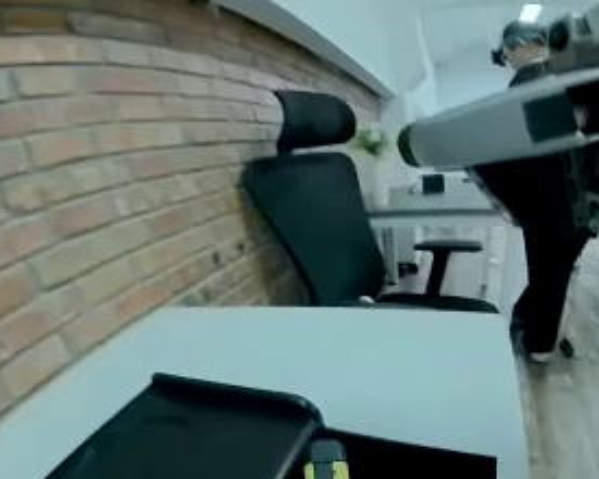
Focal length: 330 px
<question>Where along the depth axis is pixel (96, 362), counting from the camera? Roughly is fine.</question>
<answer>I'd say 0.46 metres.</answer>
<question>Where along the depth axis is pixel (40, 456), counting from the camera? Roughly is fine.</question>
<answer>I'd say 0.26 metres.</answer>
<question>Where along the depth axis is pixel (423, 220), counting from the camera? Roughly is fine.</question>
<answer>I'd say 1.22 metres.</answer>
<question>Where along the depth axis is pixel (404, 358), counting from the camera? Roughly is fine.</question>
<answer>I'd say 0.32 metres.</answer>
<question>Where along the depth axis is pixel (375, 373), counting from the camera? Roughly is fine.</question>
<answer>I'd say 0.30 metres.</answer>
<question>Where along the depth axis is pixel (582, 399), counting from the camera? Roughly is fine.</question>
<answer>I'd say 0.93 metres.</answer>
